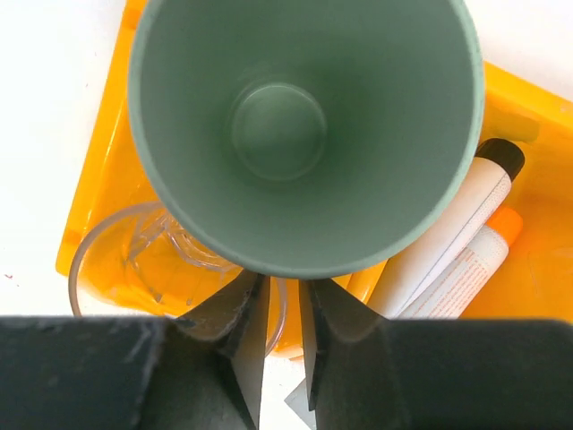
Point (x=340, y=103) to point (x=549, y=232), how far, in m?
0.140 m
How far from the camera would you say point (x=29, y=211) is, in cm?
21.5 cm
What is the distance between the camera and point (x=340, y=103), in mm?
155 mm
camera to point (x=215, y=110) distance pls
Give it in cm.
14.2 cm
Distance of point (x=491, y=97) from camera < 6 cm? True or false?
false
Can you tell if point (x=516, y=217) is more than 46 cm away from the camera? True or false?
false
